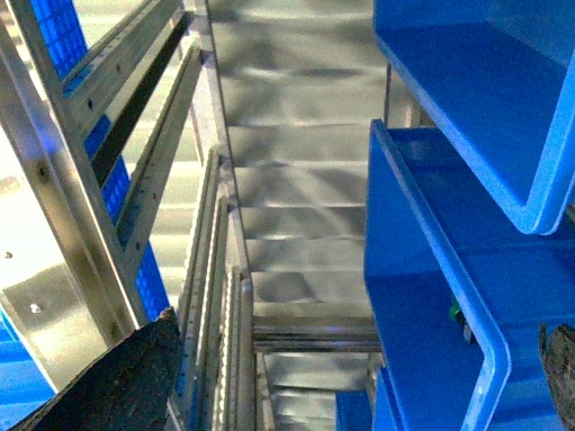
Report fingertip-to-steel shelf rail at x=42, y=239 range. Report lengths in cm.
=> 32
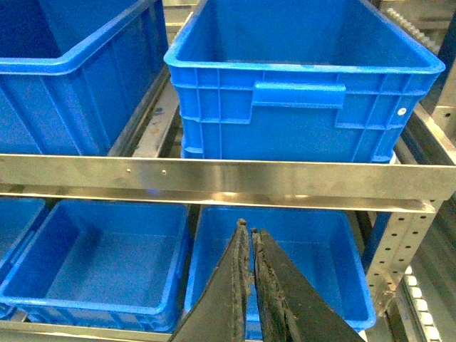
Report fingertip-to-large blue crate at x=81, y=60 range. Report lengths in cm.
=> 39
